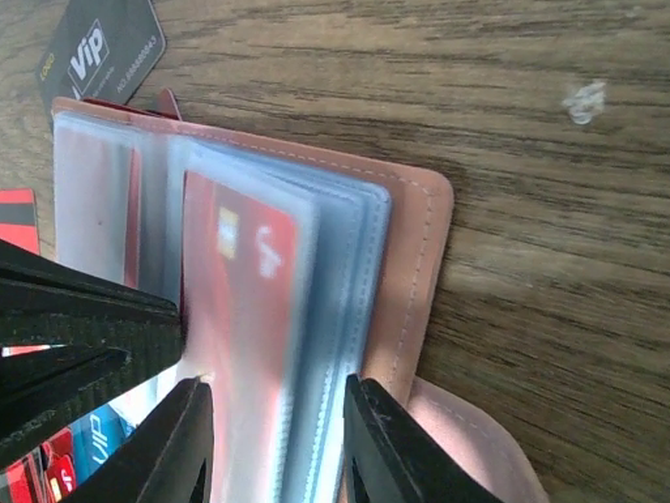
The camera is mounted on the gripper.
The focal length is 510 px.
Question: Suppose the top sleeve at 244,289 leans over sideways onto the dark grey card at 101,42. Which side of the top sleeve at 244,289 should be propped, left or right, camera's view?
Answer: Left

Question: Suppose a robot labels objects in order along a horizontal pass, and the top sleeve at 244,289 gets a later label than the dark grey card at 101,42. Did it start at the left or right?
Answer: Left

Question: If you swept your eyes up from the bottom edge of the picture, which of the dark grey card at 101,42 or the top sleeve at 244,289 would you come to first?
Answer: The top sleeve

